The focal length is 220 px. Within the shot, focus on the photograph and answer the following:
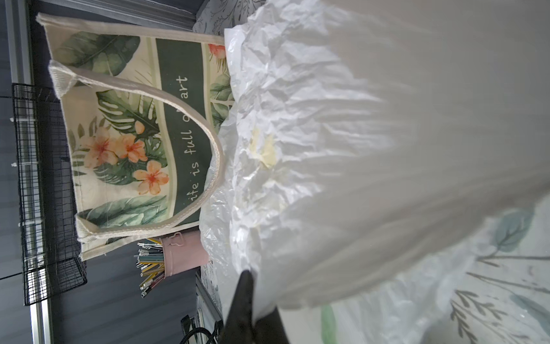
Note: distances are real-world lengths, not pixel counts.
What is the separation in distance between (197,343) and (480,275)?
70.3 centimetres

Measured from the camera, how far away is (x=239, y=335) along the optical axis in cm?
6.3

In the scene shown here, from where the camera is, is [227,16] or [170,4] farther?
[170,4]

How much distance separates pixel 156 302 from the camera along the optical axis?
64.9 centimetres

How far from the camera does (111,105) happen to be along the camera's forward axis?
0.232 metres

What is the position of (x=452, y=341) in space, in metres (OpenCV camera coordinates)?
(0.124, 0.111, 0.174)

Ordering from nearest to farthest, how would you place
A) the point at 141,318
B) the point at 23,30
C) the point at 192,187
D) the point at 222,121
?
the point at 192,187
the point at 222,121
the point at 23,30
the point at 141,318

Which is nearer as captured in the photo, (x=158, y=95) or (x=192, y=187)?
(x=158, y=95)

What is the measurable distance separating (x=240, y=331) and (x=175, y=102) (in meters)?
0.242

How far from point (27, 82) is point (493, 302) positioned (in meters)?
0.765

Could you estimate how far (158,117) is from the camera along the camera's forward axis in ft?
0.900

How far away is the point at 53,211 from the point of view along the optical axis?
471 millimetres

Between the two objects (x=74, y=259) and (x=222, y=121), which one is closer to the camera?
(x=222, y=121)

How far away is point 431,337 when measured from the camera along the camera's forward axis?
18.4 centimetres

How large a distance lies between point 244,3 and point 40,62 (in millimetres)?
488

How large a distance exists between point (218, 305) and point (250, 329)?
1.950 ft

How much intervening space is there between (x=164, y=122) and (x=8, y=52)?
469 mm

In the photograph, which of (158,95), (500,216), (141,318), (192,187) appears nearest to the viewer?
(500,216)

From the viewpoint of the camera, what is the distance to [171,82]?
27.5 centimetres

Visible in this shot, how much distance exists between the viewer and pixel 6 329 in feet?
1.489

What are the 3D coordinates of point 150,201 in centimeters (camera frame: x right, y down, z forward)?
(-16.3, 3.5, 27.1)

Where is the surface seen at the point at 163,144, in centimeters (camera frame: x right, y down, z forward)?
(-15.0, -3.5, 27.6)

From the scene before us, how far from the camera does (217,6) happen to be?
0.433 m
